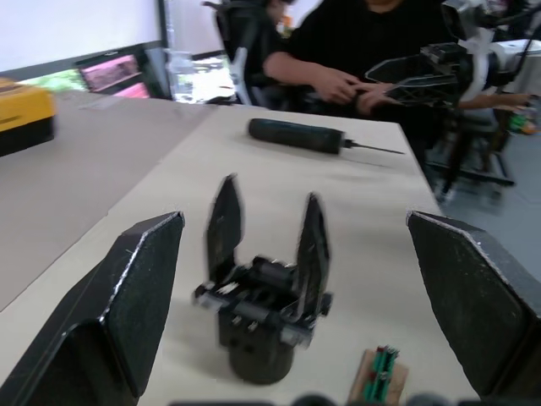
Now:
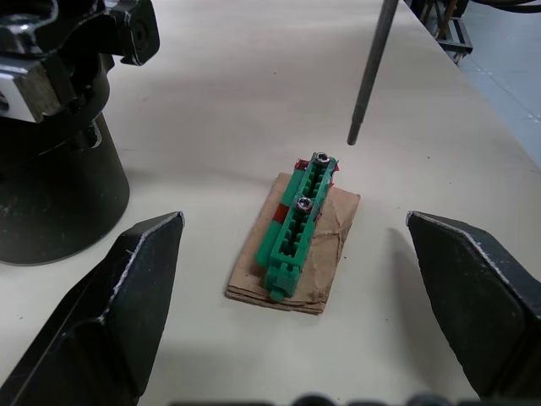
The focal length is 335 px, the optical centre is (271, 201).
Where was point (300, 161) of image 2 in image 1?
[378, 348]
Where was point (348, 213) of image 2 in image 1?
[401, 380]
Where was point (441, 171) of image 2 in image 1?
[453, 357]
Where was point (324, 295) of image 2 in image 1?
out of view
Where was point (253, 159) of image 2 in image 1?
[352, 340]
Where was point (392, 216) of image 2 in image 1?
[425, 384]
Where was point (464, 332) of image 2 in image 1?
on the gripper
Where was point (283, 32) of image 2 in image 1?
[360, 240]
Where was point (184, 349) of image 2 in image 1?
out of view
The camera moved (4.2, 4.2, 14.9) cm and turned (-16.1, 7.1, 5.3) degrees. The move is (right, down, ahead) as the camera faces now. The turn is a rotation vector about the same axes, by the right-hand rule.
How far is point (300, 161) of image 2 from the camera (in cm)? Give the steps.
Match in image 1: (378, 348)
Lens distortion: small
Without the rotation = (378, 348) rotated by (16.1, -7.1, -5.3) degrees = (335, 236)
Parallax in y = 236 − 161 = 75 px
Pixels from centre = 236 − 201 = 35 px
Depth = (focal length × move down − pixels from centre × move ahead) / parallax = (335 × 4.2 − 35 × 14.9) / 75 = (1407 − 521.5) / 75 = 885.5 / 75 = 11.8 cm
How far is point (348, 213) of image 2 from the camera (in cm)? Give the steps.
Match in image 1: (401, 380)
Lens distortion: small
Without the rotation = (401, 380) rotated by (16.1, -7.1, -5.3) degrees = (355, 259)
Parallax in y = 259 − 213 = 46 px
Pixels from centre = 259 − 201 = 58 px
Depth = (focal length × move down − pixels from centre × move ahead) / parallax = (335 × 4.2 − 58 × 14.9) / 46 = (1407 − 864.2) / 46 = 542.8 / 46 = 11.8 cm
